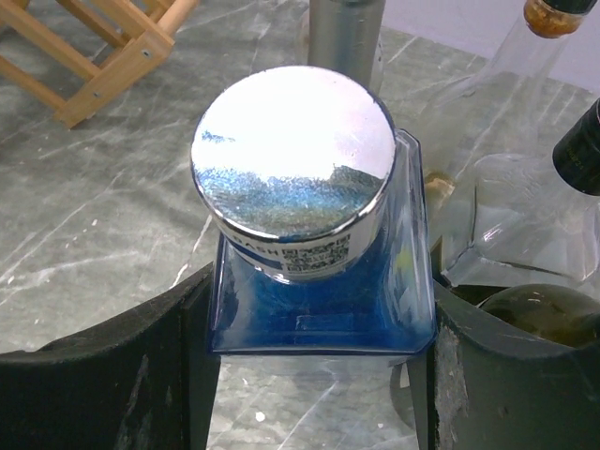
what is distance of the surface at (560, 148) to the camera
(in centimetres) -> 15 cm
What's the camera's distance to the surface at (344, 384), in centimetres? -> 34 cm
Of the two, the surface at (364, 376) and the surface at (531, 171), which is closest to the camera? -> the surface at (531, 171)
Find the depth of the surface at (222, 71). (in centimetres) -> 49 cm
the depth at the surface at (411, 336), in centimetres? -> 10 cm
How far away does the surface at (374, 33) sit from the point where this was shot, in centimetres? -> 15 cm
Measure how far the surface at (364, 376) and the surface at (374, 33) are from each other. (in centimetres) -> 28 cm
What's the straight distance from the surface at (411, 336) over to the surface at (531, 171), in centimetres? -> 13 cm
